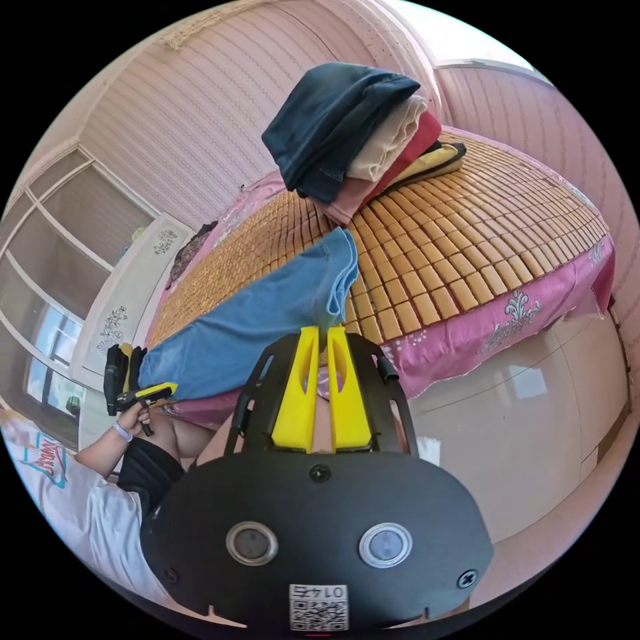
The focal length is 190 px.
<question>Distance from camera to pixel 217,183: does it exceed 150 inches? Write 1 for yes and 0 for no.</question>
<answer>0</answer>
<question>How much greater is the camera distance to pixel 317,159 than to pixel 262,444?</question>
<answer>~7.5 inches</answer>
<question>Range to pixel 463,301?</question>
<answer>~7.4 inches</answer>
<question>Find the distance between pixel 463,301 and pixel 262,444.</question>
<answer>~9.7 inches</answer>
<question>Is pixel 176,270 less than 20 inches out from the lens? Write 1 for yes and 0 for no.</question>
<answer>0</answer>
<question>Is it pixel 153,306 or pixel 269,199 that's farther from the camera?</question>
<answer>pixel 153,306</answer>
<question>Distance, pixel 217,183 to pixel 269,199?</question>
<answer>~56.9 inches</answer>
